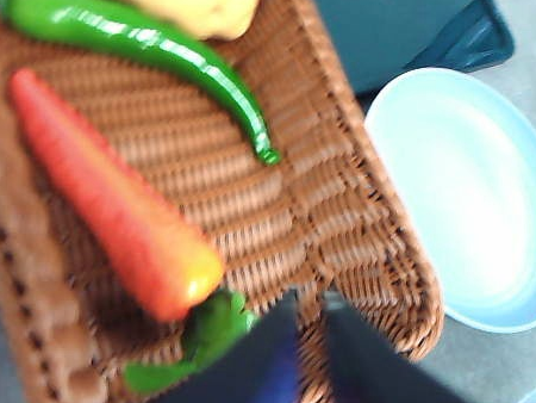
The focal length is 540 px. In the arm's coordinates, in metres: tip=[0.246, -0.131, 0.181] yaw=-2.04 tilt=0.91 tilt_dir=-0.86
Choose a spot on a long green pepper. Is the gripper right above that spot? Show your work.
Long green pepper: pixel (148, 39)
Spot straight below the gripper: (157, 402)
Error right in the picture ≈ -0.035 m
Error up in the picture ≈ 0.176 m
Picture right, in the arm's axes = (cos(yaw), sin(yaw)) = (cos(-2.04), sin(-2.04)) = (-0.452, -0.892)
Picture up, in the arm's axes = (-sin(yaw), cos(yaw)) = (0.892, -0.452)
Move = error right * picture right + error up * picture up = -0.035 * (-0.452, -0.892) + 0.176 * (0.892, -0.452) = (0.173, -0.048) m
New position = tip + move = (0.246, -0.131) + (0.173, -0.048) = (0.419, -0.179) m
Length of the move = sqrt(0.173^2 + (-0.048)^2) = 0.180 m
Lined up (within 0.02 m)? 0.180 >= 0.02, so no
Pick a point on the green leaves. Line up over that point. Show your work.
Green leaves: pixel (201, 333)
Spot straight below the gripper: (157, 402)
Error right in the picture ≈ 0.007 m
Error up in the picture ≈ 0.024 m
Picture right, in the arm's axes = (cos(yaw), sin(yaw)) = (cos(-2.04), sin(-2.04)) = (-0.452, -0.892)
Picture up, in the arm's axes = (-sin(yaw), cos(yaw)) = (0.892, -0.452)
Move = error right * picture right + error up * picture up = 0.007 * (-0.452, -0.892) + 0.024 * (0.892, -0.452) = (0.018, -0.017) m
New position = tip + move = (0.246, -0.131) + (0.018, -0.017) = (0.264, -0.148) m
Length of the move = sqrt(0.018^2 + (-0.017)^2) = 0.025 m
Lined up before moving (within 0.02 m)? 0.025 >= 0.02, so no
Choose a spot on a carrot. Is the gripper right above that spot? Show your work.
Carrot: pixel (113, 196)
Spot straight below the gripper: (157, 402)
Error right in the picture ≈ -0.038 m
Error up in the picture ≈ 0.080 m
Picture right, in the arm's axes = (cos(yaw), sin(yaw)) = (cos(-2.04), sin(-2.04)) = (-0.452, -0.892)
Picture up, in the arm's axes = (-sin(yaw), cos(yaw)) = (0.892, -0.452)
Move = error right * picture right + error up * picture up = -0.038 * (-0.452, -0.892) + 0.080 * (0.892, -0.452) = (0.089, -0.002) m
New position = tip + move = (0.246, -0.131) + (0.089, -0.002) = (0.335, -0.133) m
Length of the move = sqrt(0.089^2 + (-0.002)^2) = 0.089 m
Lined up (within 0.02 m)? 0.089 >= 0.02, so no
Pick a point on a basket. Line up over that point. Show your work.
Basket: pixel (380, 256)
Spot straight below the gripper: (157, 402)
Error right in the picture ≈ 0.102 m
Error up in the picture ≈ 0.074 m
Picture right, in the arm's axes = (cos(yaw), sin(yaw)) = (cos(-2.04), sin(-2.04)) = (-0.452, -0.892)
Picture up, in the arm's axes = (-sin(yaw), cos(yaw)) = (0.892, -0.452)
Move = error right * picture right + error up * picture up = 0.102 * (-0.452, -0.892) + 0.074 * (0.892, -0.452) = (0.020, -0.124) m
New position = tip + move = (0.246, -0.131) + (0.020, -0.124) = (0.266, -0.255) m
Length of the move = sqrt(0.020^2 + (-0.124)^2) = 0.126 m
Lined up before moving (within 0.02 m)? 0.126 >= 0.02, so no
